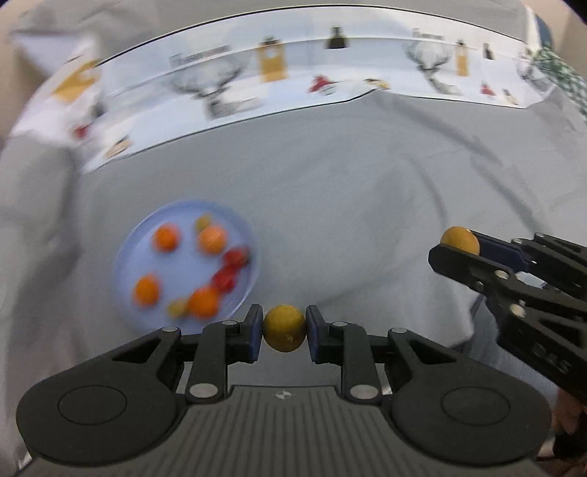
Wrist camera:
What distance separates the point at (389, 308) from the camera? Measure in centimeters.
Roughly 30.0 cm from the viewpoint.
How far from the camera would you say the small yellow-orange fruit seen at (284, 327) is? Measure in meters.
Approximately 0.124 m.
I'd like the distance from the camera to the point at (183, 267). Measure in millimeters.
Close to 328 mm.
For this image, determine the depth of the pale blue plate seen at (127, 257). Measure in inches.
Approximately 12.6 in.
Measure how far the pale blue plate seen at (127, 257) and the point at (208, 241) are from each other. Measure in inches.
About 4.7 in, straight-line.
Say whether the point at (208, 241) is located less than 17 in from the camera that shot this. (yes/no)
Yes.
